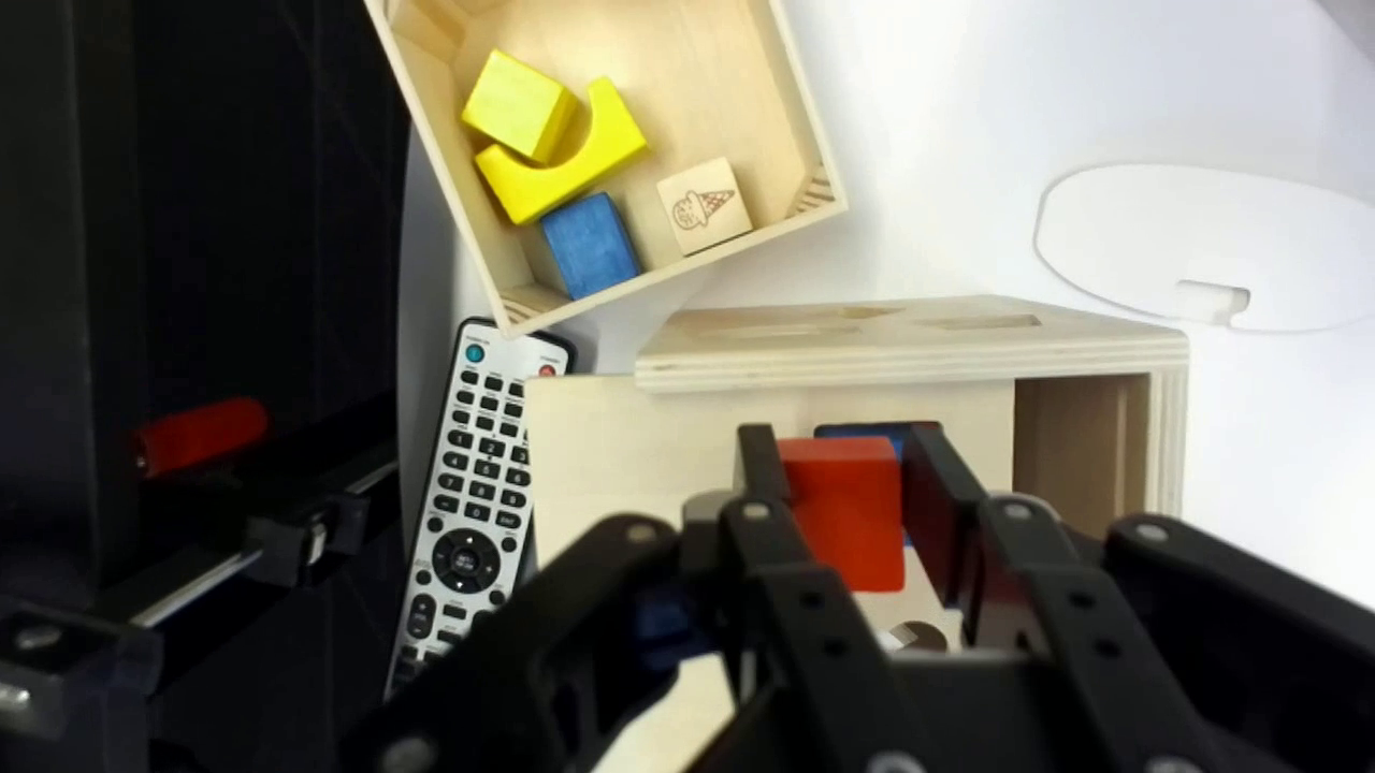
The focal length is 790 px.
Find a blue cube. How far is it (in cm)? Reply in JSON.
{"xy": [584, 229], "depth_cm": 32.0}
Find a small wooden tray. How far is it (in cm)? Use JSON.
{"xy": [694, 57], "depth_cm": 31.8}
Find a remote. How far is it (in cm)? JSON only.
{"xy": [475, 516], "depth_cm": 33.7}
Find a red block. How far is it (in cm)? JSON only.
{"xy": [842, 470], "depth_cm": 16.1}
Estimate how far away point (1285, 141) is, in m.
0.31
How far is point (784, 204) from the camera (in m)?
0.33
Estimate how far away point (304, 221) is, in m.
1.12
